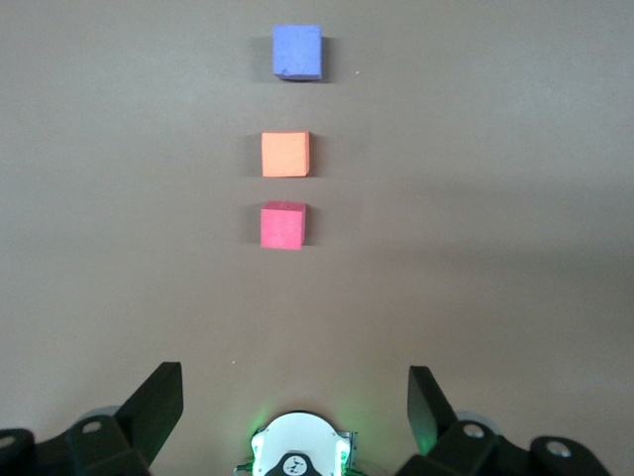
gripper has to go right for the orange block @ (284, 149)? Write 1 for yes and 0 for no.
0

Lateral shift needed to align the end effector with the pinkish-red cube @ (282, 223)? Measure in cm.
4.5 centimetres to the left

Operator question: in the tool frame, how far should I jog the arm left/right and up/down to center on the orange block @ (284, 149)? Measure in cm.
3.9 centimetres to the left / 15.7 centimetres up

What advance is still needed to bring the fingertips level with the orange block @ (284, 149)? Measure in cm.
37.8 centimetres

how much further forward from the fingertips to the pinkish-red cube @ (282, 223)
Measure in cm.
40.3 centimetres

